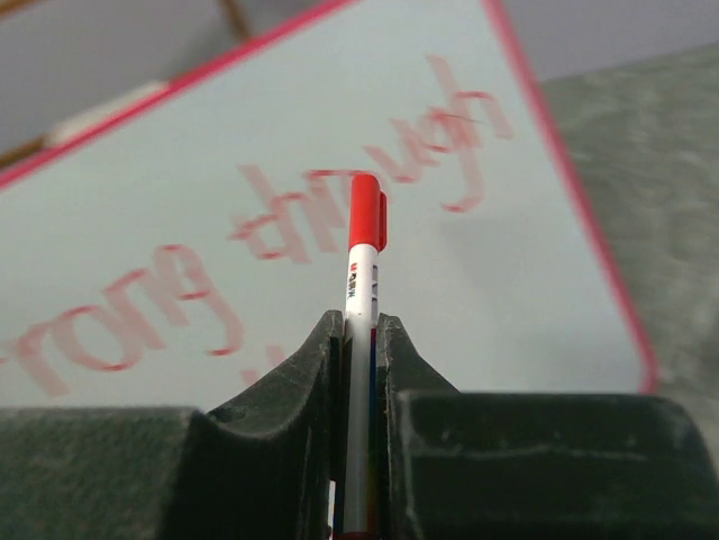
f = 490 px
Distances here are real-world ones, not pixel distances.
range pixel (689, 317) to pixel (394, 249):
24 centimetres
pixel (689, 317) camera distance:
35 centimetres
camera range to pixel (337, 443):
11 centimetres
pixel (417, 62) camera distance:
26 centimetres
pixel (466, 145) camera range:
27 centimetres
camera depth of pixel (230, 226):
27 centimetres
